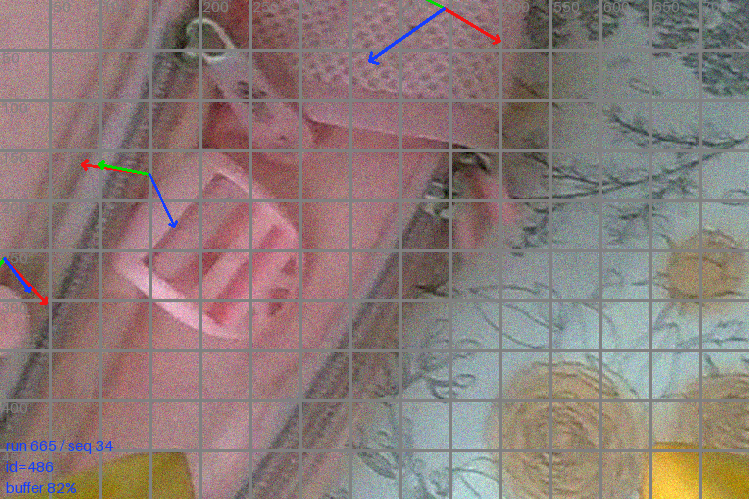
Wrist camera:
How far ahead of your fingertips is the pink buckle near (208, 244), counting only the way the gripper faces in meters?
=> About 0.085 m
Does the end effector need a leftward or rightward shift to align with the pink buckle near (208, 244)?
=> Left
